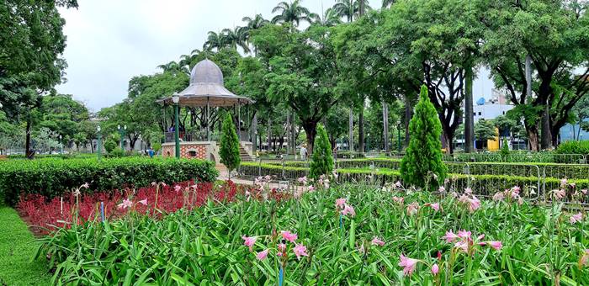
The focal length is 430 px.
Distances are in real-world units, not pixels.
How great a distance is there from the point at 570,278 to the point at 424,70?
2133cm

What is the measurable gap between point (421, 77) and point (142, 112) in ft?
97.5

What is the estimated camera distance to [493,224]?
4.45m

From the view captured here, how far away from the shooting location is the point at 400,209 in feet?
14.2

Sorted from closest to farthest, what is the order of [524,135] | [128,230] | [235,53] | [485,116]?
[128,230] < [235,53] < [524,135] < [485,116]

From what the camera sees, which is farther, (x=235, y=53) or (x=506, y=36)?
(x=235, y=53)

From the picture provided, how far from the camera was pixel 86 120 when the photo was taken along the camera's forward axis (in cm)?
6262

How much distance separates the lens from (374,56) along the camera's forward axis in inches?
851

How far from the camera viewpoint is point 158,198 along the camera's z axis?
8.04 metres

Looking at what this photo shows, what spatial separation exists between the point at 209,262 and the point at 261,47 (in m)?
28.1

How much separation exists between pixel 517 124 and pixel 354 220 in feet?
192

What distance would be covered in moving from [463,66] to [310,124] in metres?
13.1

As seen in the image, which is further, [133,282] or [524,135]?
[524,135]

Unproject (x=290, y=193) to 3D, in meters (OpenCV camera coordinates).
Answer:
(-0.05, 0.72, 6.08)

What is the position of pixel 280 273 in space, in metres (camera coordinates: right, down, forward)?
(-0.06, 0.60, 1.99)

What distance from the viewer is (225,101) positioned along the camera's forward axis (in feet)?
94.5

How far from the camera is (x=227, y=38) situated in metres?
47.3

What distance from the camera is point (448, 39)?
1961cm

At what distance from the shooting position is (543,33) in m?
18.2

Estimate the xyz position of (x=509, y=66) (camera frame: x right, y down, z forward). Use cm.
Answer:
(1267, -454, 2550)

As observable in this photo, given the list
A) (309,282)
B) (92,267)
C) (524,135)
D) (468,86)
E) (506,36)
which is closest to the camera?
(309,282)

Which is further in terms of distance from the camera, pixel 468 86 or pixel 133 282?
pixel 468 86

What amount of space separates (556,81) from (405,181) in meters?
22.2
